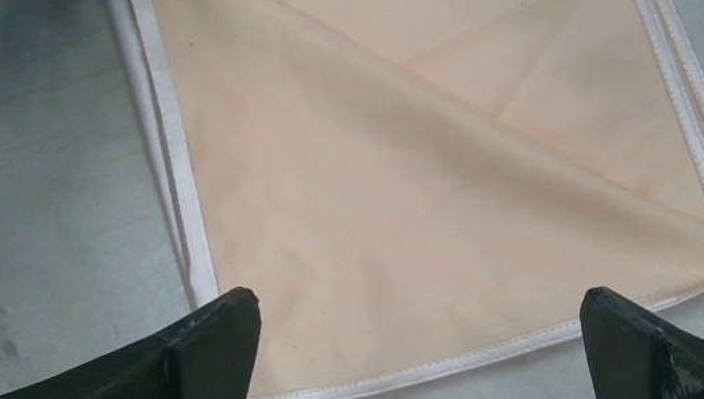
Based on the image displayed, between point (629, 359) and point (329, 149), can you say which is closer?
point (629, 359)

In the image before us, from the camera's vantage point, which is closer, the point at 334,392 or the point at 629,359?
the point at 629,359

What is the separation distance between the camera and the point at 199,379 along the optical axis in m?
0.11

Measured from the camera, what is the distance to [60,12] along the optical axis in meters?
0.32

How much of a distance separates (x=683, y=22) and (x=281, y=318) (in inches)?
8.98

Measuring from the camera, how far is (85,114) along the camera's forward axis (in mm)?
303

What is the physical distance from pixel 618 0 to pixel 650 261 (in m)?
0.12

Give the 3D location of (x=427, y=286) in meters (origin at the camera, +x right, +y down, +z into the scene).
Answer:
(0.034, 0.039, 0.257)

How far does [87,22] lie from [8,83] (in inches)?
1.91

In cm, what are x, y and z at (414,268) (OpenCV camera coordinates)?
(2.8, 3.1, 26.0)

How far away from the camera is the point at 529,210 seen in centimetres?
25.5

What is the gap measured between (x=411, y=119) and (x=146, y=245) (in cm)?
13.6

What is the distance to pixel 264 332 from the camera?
267 millimetres

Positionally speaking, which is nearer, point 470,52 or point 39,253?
point 470,52

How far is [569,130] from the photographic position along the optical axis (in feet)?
0.85

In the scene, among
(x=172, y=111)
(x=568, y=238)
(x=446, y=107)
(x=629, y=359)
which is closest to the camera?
(x=629, y=359)

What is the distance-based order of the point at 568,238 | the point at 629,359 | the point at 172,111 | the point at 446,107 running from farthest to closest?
the point at 172,111 → the point at 446,107 → the point at 568,238 → the point at 629,359

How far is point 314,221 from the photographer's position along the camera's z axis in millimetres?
272

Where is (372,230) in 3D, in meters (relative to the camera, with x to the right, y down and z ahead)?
(0.010, 0.014, 0.266)

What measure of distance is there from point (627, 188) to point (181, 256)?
0.20 meters

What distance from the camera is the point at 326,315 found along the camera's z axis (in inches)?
10.37

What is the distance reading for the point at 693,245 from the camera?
0.783 feet

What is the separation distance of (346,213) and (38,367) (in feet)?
0.52
